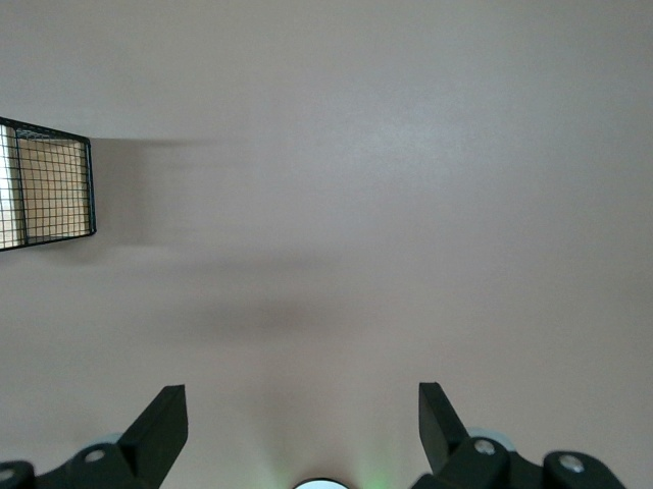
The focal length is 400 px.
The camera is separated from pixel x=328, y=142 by 0.62 metres.
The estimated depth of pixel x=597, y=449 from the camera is 0.68 metres.
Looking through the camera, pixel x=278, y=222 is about 0.64 metres away.
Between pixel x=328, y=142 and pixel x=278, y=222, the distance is 0.15 metres.
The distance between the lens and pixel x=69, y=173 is 0.61 metres.
